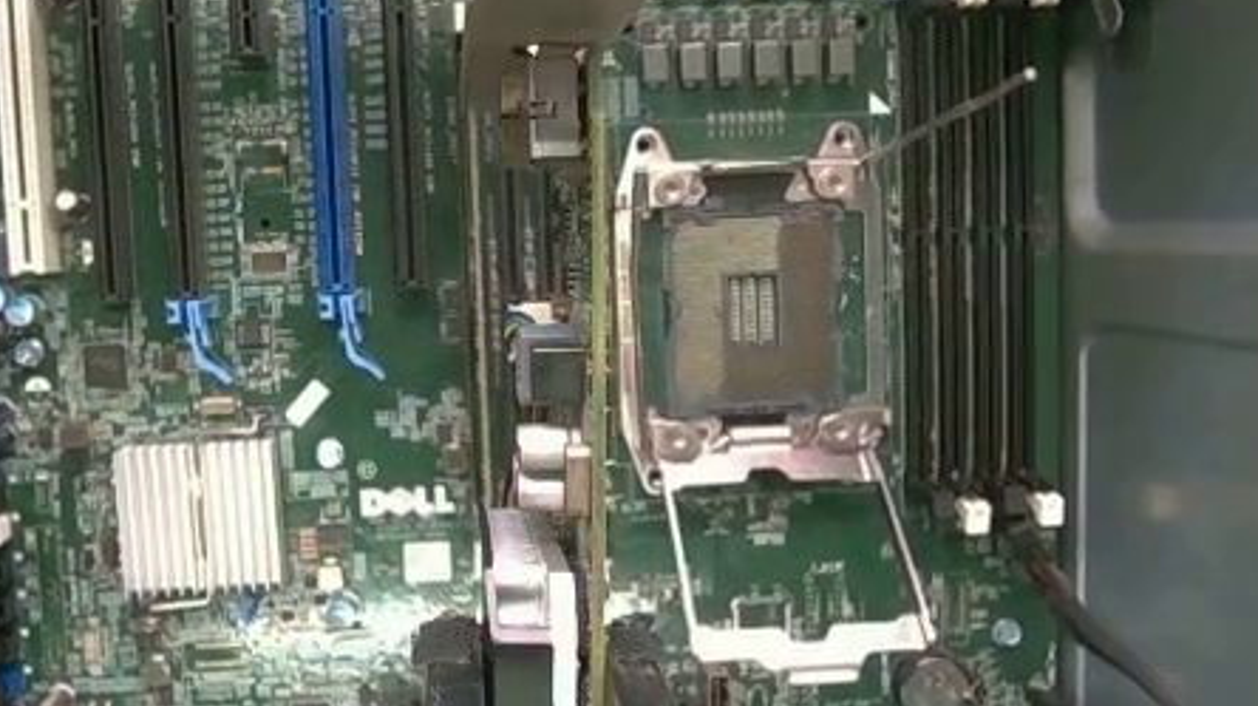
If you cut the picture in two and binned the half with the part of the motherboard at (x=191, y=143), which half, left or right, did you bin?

left

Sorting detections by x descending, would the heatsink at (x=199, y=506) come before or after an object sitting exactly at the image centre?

after

